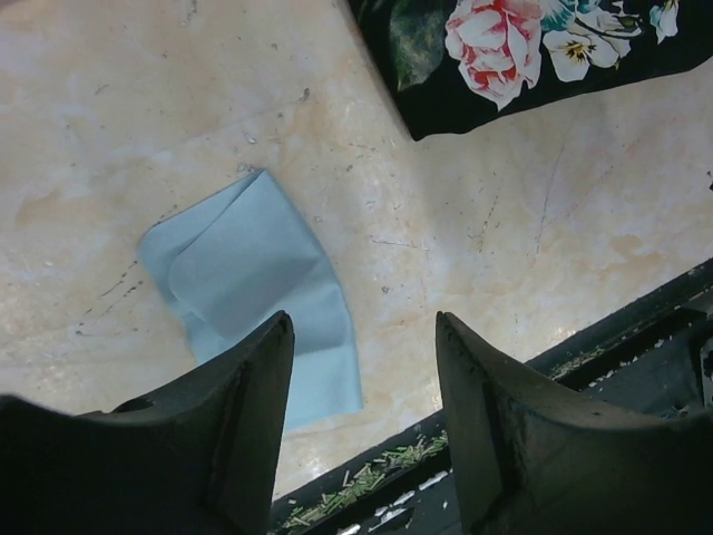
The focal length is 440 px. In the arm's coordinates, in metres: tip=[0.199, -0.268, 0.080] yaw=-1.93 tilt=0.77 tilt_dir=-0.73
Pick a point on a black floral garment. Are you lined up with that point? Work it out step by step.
Black floral garment: pixel (464, 64)
Spot straight below the gripper: (320, 286)
Error right in the image ≈ 0.062 m
Error up in the image ≈ 0.101 m
Image right, in the arm's axes = (cos(yaw), sin(yaw)) = (cos(-1.93), sin(-1.93)) = (-0.352, -0.936)
Image up, in the arm's axes = (-sin(yaw), cos(yaw)) = (0.936, -0.352)
Move = error right × image right + error up × image up = 0.062 × (-0.352, -0.936) + 0.101 × (0.936, -0.352) = (0.073, -0.094) m
Target = tip + move = (0.199, -0.268) + (0.073, -0.094) = (0.272, -0.362) m
Length of the move = √(0.073² + (-0.094)²) = 0.119 m
Lined up (within 0.02 m)? 0.119 ≥ 0.02, so no
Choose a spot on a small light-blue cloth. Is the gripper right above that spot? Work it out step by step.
Small light-blue cloth: pixel (238, 259)
Spot straight below the gripper: (320, 286)
Error right in the image ≈ -0.037 m
Error up in the image ≈ 0.016 m
Image right, in the arm's axes = (cos(yaw), sin(yaw)) = (cos(-1.93), sin(-1.93)) = (-0.352, -0.936)
Image up, in the arm's axes = (-sin(yaw), cos(yaw)) = (0.936, -0.352)
Move = error right × image right + error up × image up = -0.037 × (-0.352, -0.936) + 0.016 × (0.936, -0.352) = (0.028, 0.029) m
Target = tip + move = (0.199, -0.268) + (0.028, 0.029) = (0.227, -0.239) m
Length of the move = √(0.028² + 0.029²) = 0.040 m
Lined up (within 0.02 m)? 0.040 ≥ 0.02, so no
